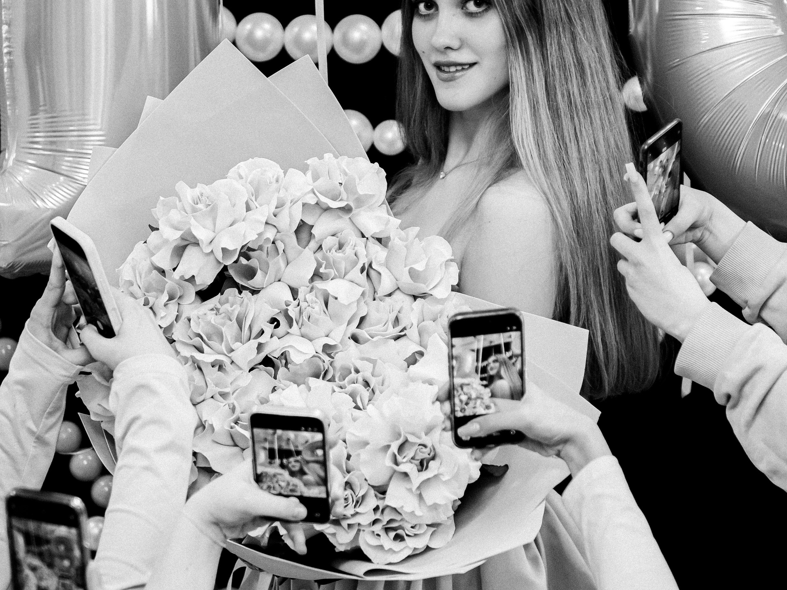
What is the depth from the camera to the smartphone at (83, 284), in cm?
231.0
